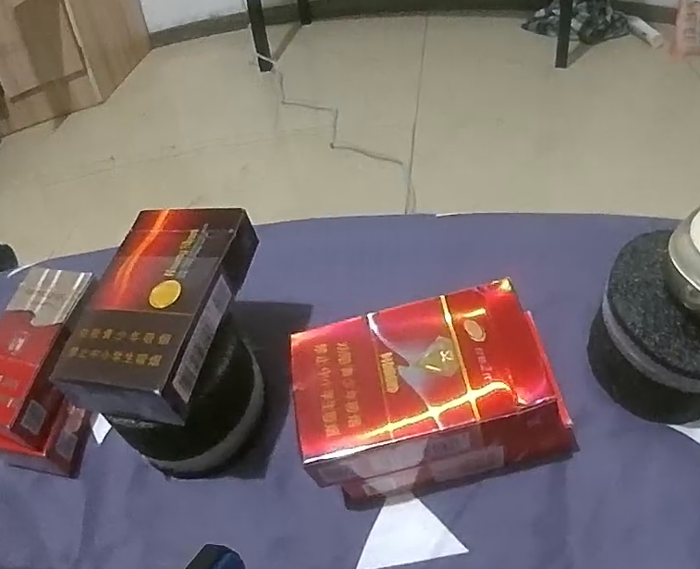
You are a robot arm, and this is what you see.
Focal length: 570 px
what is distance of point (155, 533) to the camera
0.247 meters.
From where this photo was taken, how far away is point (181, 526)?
0.245 meters.
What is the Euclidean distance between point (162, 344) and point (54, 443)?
0.119 meters.
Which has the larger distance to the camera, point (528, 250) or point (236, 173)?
Point (236, 173).
